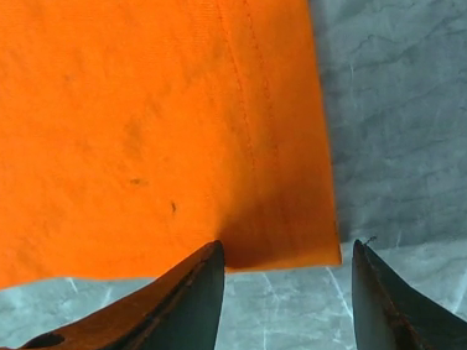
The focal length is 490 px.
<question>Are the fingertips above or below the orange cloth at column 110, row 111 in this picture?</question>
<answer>below</answer>
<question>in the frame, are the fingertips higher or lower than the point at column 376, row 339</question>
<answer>higher</answer>
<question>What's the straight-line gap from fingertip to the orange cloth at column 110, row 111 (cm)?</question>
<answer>6.5 cm</answer>
